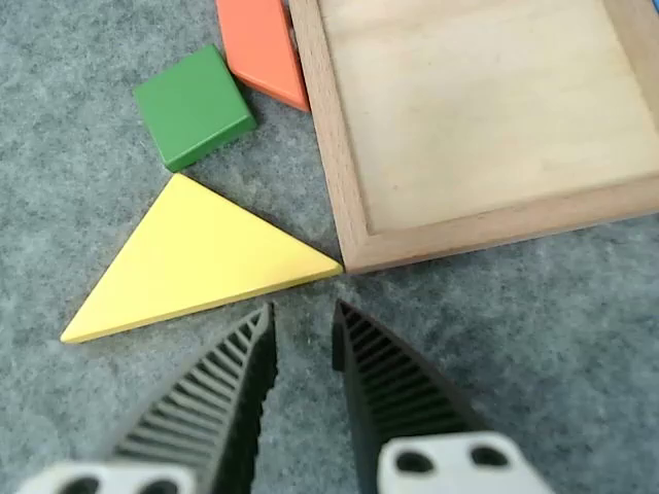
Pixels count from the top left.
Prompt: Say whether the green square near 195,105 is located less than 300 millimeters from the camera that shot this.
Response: yes

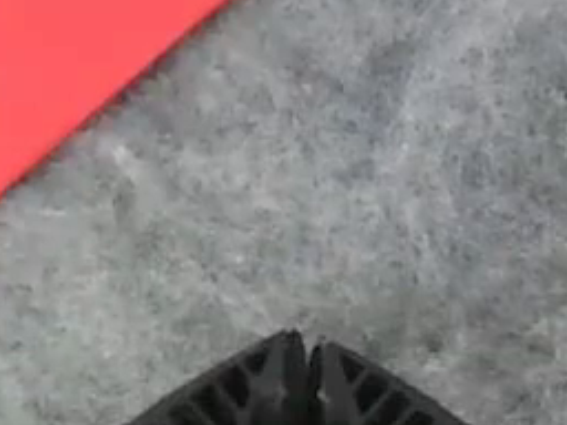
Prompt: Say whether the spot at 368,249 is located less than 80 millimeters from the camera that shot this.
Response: no

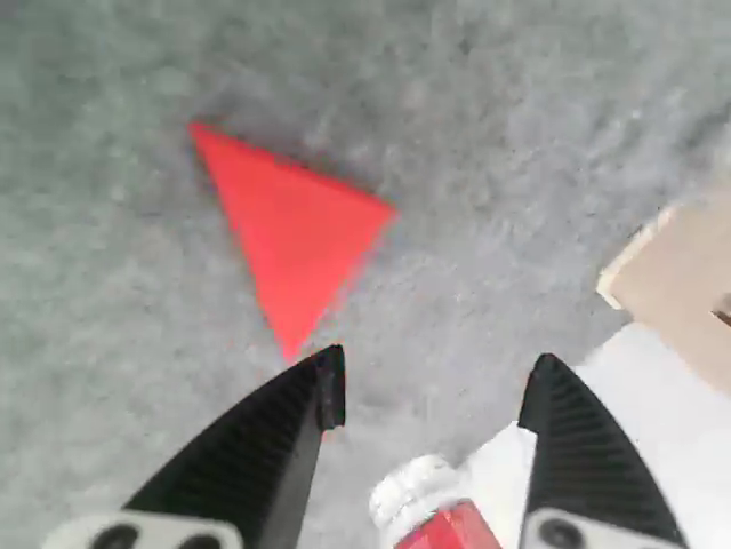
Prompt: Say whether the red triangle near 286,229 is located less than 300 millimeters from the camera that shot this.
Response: yes

